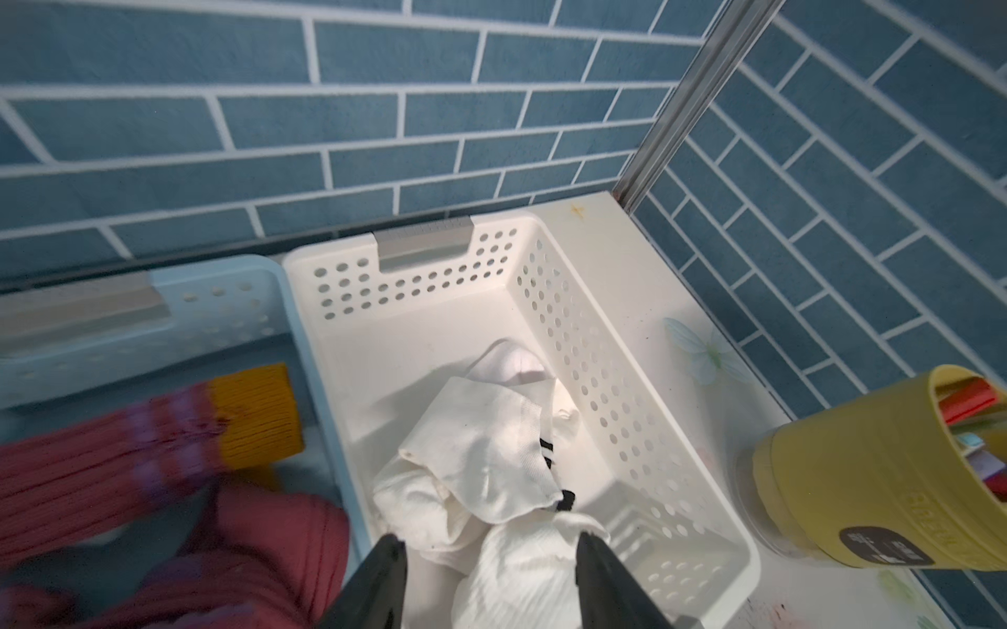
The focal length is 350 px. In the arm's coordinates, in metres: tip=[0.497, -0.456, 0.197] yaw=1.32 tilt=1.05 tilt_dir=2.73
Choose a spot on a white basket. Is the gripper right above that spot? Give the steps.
White basket: at (589, 337)
Going straight down, the gripper lands at: (426, 556)
Offset right in the image ≈ 0.111 m
Offset up in the image ≈ 0.141 m
Image right, in the arm's axes = (cos(yaw), sin(yaw)) = (cos(1.32), sin(1.32)) = (0.248, 0.969)
Image up, in the arm's axes = (-sin(yaw), cos(yaw)) = (-0.969, 0.248)
Move = offset right × image right + offset up × image up = 0.111 × (0.248, 0.969) + 0.141 × (-0.969, 0.248) = (-0.109, 0.143) m
Target = tip + move = (0.497, -0.456) + (-0.109, 0.143) = (0.388, -0.313) m
Length of the move = √((-0.109)² + 0.143²) = 0.180 m
Lined up (within 0.02 m)? 0.180 ≥ 0.02, so no
